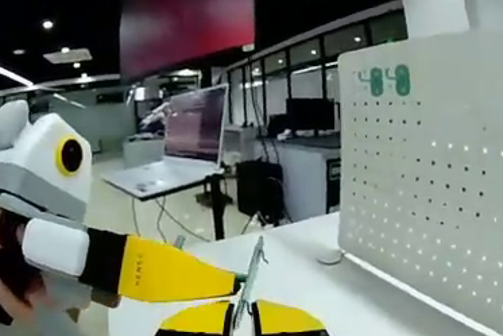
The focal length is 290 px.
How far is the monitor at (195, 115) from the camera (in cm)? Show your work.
Real span ~ 21.6 cm
Endpoints: (191, 158), (198, 91)
Span in the image = sqrt((198 - 191)**2 + (158 - 91)**2) = 67 px
Distance = focal length * real span / span in the image = 290 * 21.6 / 67 = 93.5 cm
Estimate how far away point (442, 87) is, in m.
0.281
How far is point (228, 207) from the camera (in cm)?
329.6
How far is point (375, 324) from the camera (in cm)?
30.8
